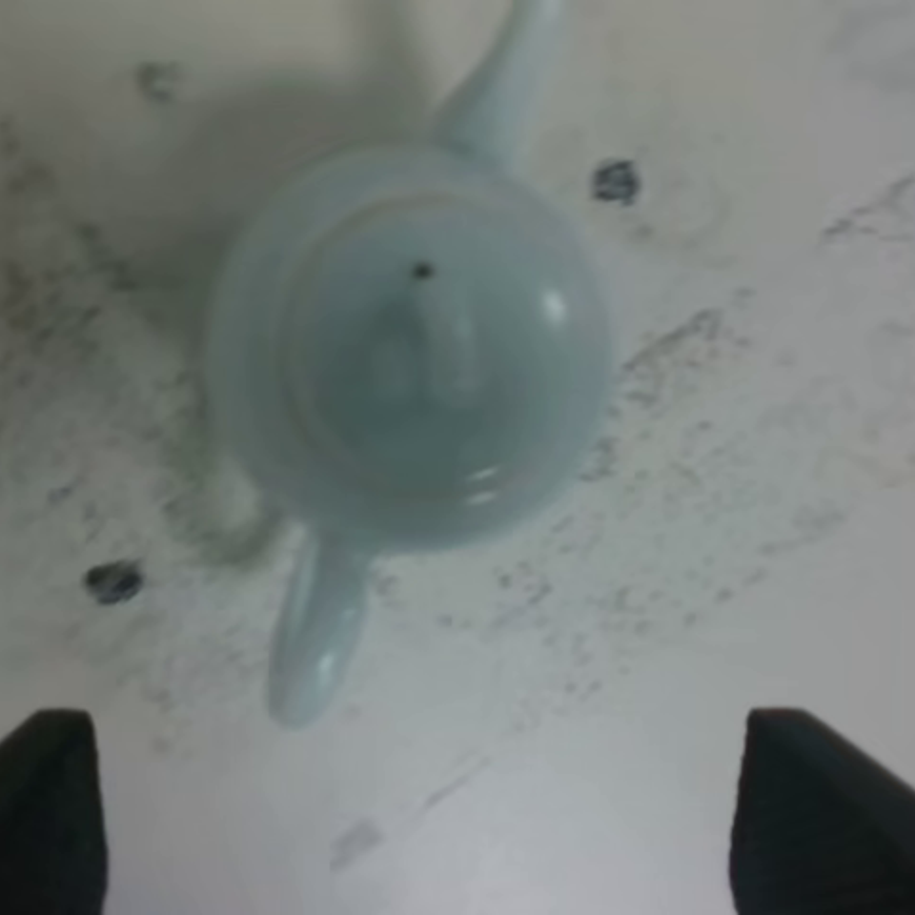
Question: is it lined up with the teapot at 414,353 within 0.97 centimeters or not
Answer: No

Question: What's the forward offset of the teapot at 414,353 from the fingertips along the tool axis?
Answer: 2.8 inches or so.

